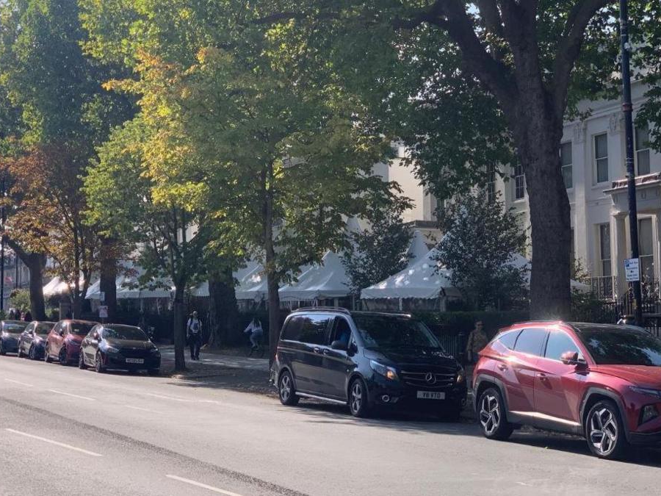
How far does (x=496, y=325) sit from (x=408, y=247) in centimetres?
1002

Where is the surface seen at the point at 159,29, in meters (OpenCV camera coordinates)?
(-4.07, -5.19, 23.11)

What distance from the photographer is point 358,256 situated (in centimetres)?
3820

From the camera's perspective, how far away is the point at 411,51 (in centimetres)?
2189

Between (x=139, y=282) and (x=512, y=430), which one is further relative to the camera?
(x=139, y=282)

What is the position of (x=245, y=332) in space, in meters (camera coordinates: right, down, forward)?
(-3.25, 3.24, 37.46)

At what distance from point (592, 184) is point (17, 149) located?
82.6 feet

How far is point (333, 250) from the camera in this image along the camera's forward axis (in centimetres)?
2468

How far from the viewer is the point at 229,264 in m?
27.8

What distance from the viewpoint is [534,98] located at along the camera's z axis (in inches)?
747

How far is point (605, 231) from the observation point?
37870mm

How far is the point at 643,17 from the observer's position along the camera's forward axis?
21794 millimetres

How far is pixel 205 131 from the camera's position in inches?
842

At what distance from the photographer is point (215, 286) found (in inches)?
1509

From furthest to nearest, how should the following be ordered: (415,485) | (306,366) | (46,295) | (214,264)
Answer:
(46,295) > (214,264) > (306,366) > (415,485)

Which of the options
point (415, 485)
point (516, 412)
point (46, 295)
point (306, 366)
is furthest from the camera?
point (46, 295)

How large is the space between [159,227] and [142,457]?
1864cm

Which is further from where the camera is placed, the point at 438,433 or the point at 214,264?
the point at 214,264

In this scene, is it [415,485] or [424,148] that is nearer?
[415,485]

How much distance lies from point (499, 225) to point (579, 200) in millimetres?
7350

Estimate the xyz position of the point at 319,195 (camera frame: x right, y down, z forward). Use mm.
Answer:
(-266, -1228, 22751)

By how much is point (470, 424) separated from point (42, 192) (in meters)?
26.1

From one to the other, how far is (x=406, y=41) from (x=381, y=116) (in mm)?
1970
